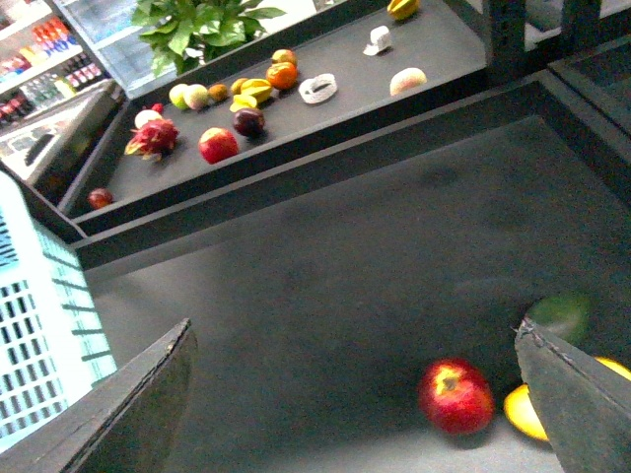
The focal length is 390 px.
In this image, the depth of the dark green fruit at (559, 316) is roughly 16.7 inches.
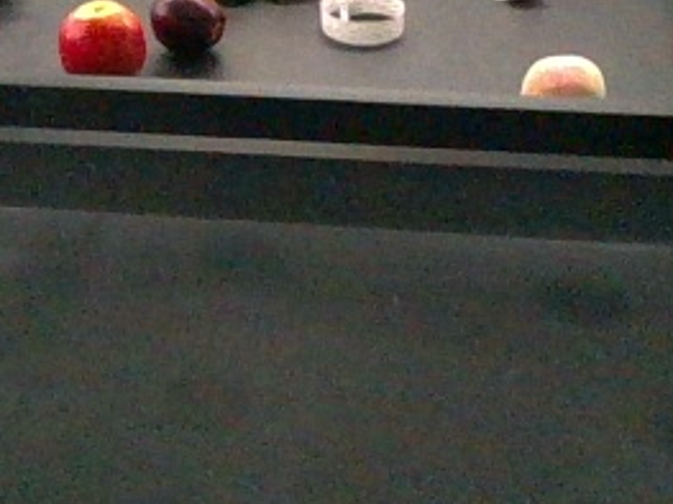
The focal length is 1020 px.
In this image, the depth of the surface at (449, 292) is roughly 32.1 inches.
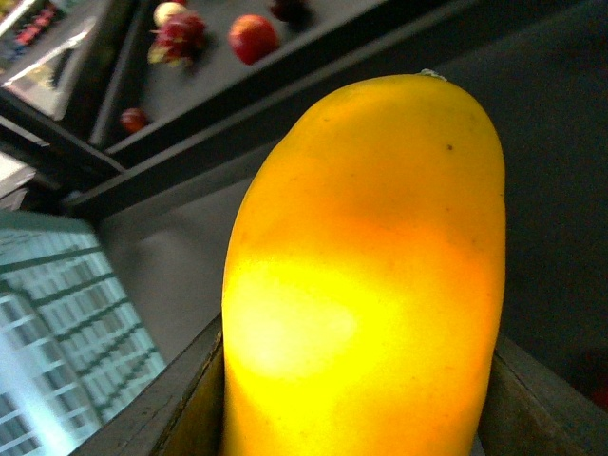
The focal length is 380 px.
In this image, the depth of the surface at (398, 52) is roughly 19.9 inches.
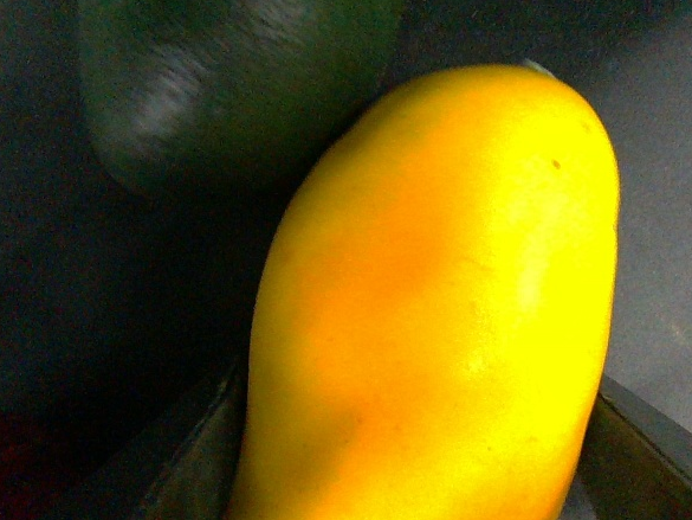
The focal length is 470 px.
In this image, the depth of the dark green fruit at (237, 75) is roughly 3.1 inches.
